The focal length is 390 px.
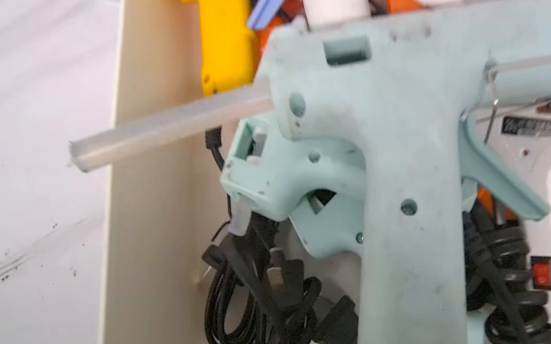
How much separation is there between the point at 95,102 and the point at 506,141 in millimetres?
265

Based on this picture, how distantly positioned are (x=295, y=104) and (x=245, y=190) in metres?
0.05

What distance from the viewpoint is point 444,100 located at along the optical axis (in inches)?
4.57

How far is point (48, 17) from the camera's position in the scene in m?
0.34

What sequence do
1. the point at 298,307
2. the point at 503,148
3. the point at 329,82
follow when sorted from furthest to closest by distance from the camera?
the point at 298,307, the point at 503,148, the point at 329,82

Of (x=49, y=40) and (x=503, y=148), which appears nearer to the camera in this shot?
(x=503, y=148)

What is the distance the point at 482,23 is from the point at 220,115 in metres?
0.10

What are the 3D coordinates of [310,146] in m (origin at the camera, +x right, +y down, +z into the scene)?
(0.016, -0.010, 0.163)

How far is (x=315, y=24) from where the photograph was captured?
166 mm

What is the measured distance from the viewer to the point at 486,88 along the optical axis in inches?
4.77

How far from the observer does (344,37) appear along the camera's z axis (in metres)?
0.13

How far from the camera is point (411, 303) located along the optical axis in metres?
0.10

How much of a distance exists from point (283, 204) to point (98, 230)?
154 millimetres

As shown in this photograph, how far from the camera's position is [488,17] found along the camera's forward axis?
12.2 centimetres

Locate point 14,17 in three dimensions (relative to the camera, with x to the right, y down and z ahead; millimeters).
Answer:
(-187, -108, 345)

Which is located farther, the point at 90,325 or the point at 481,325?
the point at 90,325

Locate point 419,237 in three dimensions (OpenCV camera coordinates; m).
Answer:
(0.041, 0.018, 0.106)

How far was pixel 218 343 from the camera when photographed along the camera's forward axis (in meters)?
0.21

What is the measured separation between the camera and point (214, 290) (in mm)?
216

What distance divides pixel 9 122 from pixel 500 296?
329 mm

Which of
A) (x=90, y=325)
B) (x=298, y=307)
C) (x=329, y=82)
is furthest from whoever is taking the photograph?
(x=90, y=325)

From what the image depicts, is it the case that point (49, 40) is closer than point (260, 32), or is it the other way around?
point (260, 32)

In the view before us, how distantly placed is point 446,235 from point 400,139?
3.0 centimetres
